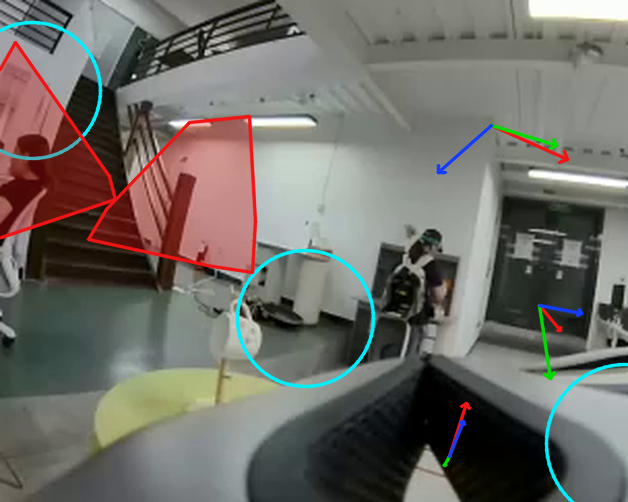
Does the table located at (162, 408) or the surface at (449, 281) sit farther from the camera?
the surface at (449, 281)
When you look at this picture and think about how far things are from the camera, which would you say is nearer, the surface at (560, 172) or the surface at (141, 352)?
The surface at (141, 352) is nearer.
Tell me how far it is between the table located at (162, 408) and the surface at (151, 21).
roughly 26.6 feet
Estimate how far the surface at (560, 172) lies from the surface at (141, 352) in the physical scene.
About 13.5 feet, straight-line.
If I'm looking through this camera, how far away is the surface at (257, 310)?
Roughly 10.6 feet.
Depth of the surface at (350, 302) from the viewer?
11.4 feet, roughly.
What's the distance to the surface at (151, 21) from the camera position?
Approximately 19.3 feet.
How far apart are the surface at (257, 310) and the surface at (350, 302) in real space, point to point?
Around 3.3 feet, point to point.
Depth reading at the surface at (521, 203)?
About 15.1 feet from the camera.
